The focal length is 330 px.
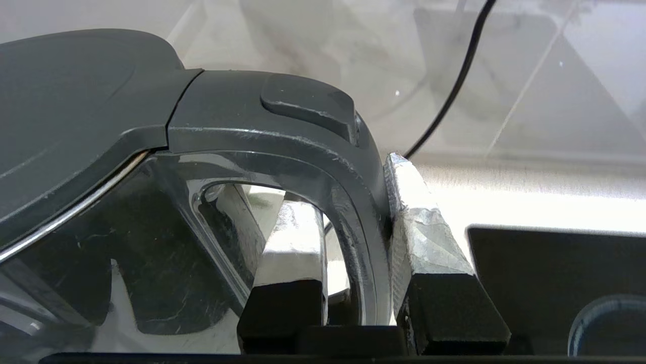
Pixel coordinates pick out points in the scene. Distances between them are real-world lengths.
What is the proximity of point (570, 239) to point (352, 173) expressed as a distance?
16.94 inches

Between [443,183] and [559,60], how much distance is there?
7.19 inches

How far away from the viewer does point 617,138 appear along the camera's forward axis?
1.240 feet

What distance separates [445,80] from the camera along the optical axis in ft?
1.07

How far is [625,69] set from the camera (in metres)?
0.31

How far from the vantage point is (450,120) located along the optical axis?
0.37 metres

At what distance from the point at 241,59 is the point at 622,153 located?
1.511 ft

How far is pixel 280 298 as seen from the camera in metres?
0.07

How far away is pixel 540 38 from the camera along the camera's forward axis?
29.1 centimetres

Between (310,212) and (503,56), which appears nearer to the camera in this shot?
(310,212)

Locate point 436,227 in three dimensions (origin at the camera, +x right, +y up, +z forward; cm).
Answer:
(3.1, -1.1, 9.0)

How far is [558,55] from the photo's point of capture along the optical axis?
0.30m

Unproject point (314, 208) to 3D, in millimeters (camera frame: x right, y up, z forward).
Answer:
(-2, -6, 98)

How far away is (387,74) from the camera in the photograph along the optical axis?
326 mm

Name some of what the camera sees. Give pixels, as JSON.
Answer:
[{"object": "electric kettle", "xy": [75, 106]}]

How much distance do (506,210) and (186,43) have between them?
0.42m

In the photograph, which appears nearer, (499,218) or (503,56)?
(503,56)

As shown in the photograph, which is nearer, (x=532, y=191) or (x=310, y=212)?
(x=310, y=212)
